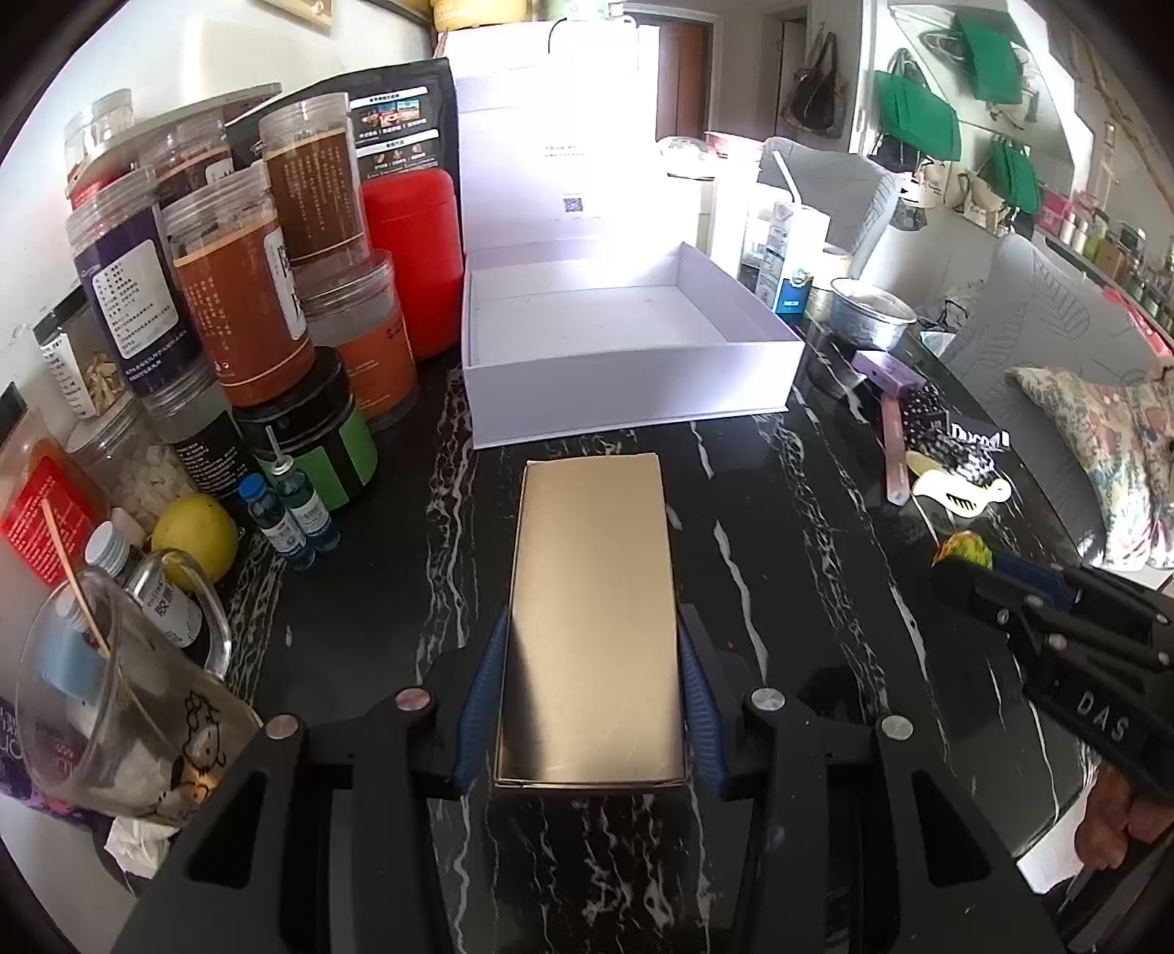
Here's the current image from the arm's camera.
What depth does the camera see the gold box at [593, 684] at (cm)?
Depth: 10 cm.
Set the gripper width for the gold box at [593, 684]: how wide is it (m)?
Close to 0.04 m.
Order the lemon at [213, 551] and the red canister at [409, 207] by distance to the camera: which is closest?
It looks like the lemon is nearer.
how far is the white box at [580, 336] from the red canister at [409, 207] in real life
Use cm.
Just about 18 cm.
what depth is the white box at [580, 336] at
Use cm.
About 36 cm from the camera.
